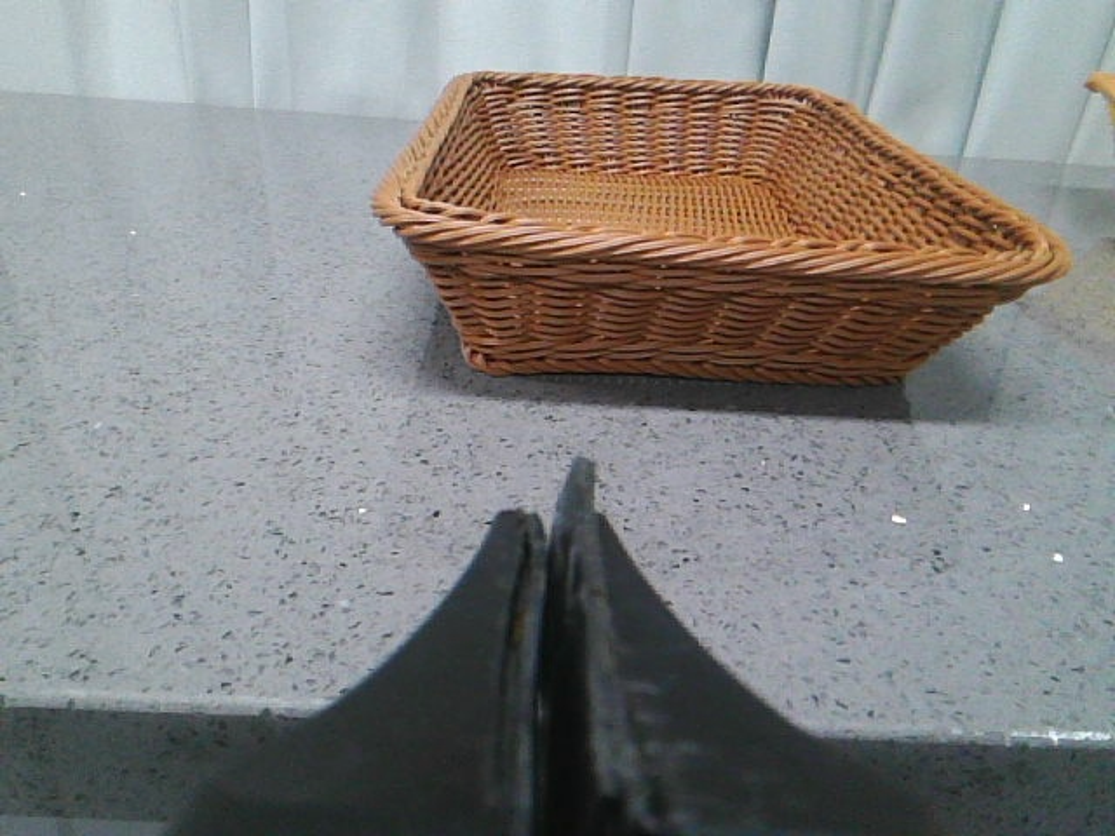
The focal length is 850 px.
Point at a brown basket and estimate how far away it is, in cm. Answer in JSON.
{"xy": [680, 270], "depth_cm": 27.5}
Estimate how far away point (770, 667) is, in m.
0.201
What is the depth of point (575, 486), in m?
0.128
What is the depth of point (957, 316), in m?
0.297
